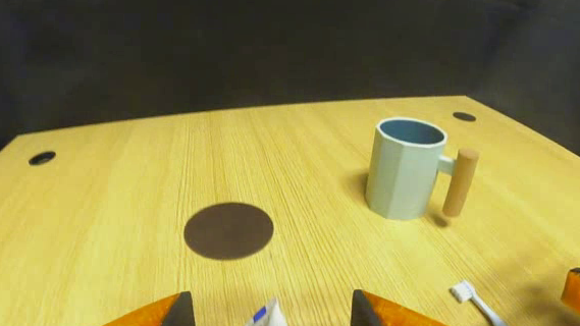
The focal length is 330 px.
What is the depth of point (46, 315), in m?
0.204
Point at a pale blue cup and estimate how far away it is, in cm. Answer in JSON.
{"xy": [404, 168], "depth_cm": 28.5}
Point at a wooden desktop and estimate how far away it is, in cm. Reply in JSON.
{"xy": [108, 243], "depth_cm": 30.1}
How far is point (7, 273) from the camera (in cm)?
24.3
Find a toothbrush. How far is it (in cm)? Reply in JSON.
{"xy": [484, 312], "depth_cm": 19.5}
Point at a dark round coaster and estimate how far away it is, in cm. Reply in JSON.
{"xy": [228, 231], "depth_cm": 31.2}
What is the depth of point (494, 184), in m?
0.358
